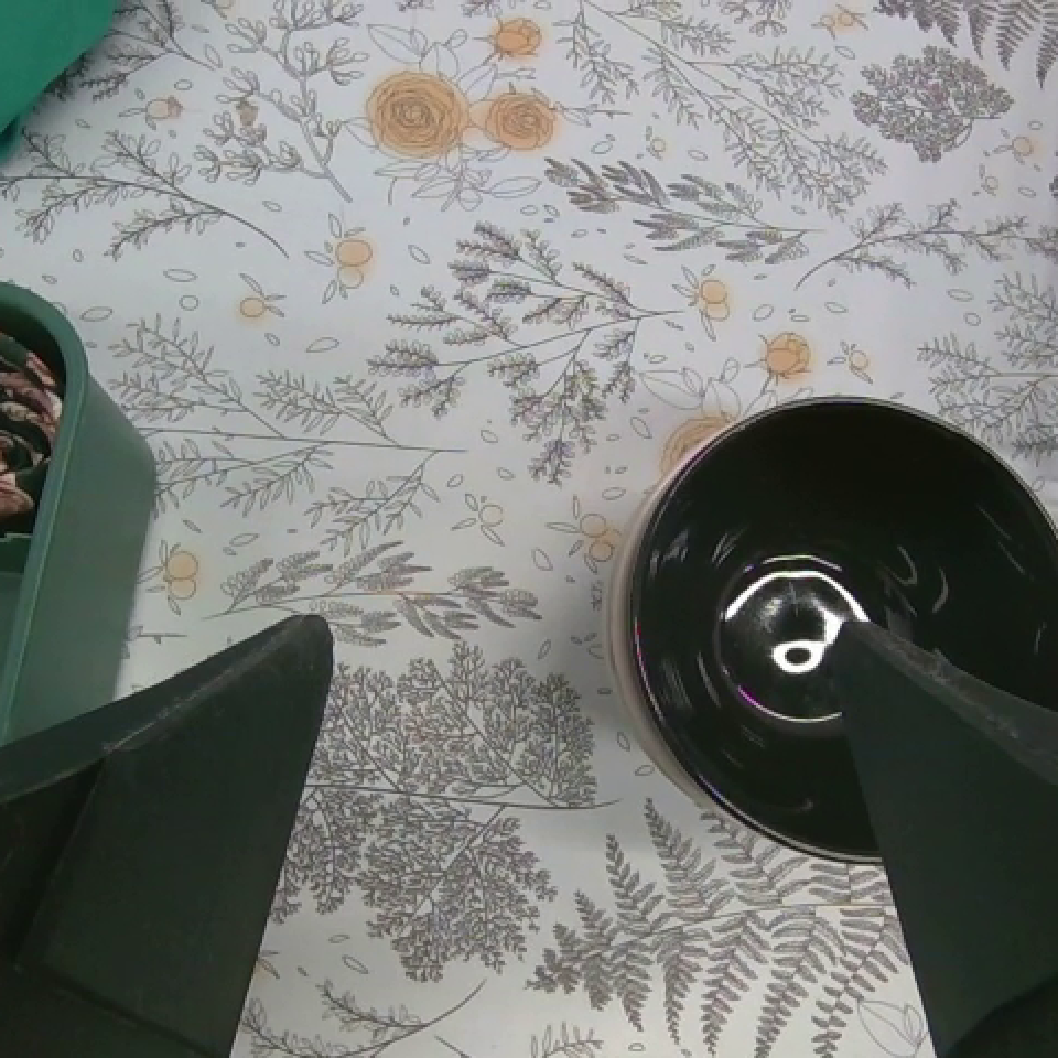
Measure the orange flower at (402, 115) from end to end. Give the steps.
Actual span ≈ 4.0 cm
Edges: (366, 115), (468, 115)
Apparent span = 468 - 366 = 102 px
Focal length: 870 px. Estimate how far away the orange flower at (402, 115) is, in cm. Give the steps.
Distance = focal length · actual span / apparent span = 870 · 4.0 / 102 = 34.1 cm
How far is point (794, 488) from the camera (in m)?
0.239
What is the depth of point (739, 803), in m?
0.197
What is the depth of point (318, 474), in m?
0.305
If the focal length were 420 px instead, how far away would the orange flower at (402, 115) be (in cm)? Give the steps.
Distance = focal length · actual span / apparent span = 420 · 4.0 / 102 = 16.5 cm
